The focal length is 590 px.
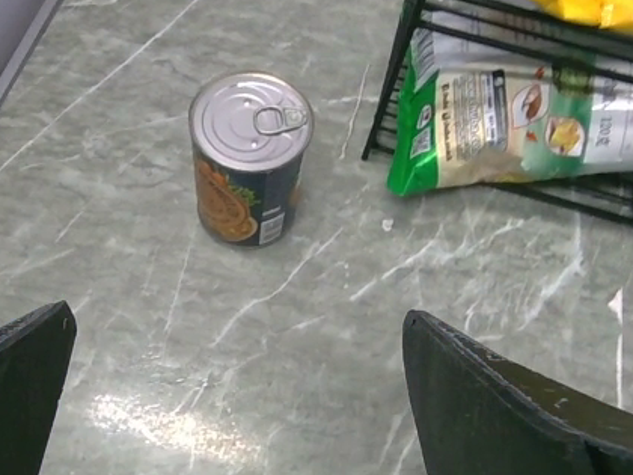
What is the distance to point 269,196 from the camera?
0.36 metres

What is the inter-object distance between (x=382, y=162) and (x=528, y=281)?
0.467 feet

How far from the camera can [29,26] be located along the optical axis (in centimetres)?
53.1

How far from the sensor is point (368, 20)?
1.799 ft

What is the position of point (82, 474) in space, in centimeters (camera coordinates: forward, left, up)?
(34.9, 14.5, -14.7)

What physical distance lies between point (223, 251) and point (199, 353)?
0.08m

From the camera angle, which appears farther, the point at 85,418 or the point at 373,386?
the point at 373,386

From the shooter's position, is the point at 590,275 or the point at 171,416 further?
the point at 590,275

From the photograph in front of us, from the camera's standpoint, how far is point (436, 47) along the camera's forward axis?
0.44m

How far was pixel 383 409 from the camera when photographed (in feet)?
1.29

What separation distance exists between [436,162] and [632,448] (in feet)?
1.16

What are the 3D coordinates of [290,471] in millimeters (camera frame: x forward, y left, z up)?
(368, 17, -147)

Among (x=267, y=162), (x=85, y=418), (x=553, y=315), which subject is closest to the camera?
(x=267, y=162)

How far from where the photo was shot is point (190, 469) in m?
0.36

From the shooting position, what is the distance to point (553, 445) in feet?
0.24

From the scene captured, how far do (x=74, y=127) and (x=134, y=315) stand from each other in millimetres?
169

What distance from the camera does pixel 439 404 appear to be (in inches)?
4.72

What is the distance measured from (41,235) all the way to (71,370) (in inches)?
4.12

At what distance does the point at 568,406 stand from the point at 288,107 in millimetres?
294

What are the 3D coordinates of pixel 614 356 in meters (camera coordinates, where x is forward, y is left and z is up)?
(0.434, -0.209, -0.084)

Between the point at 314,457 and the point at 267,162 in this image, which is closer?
the point at 267,162

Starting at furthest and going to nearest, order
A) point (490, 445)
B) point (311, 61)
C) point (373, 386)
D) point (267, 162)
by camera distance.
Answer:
point (311, 61)
point (373, 386)
point (267, 162)
point (490, 445)

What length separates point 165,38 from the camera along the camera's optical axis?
0.51m
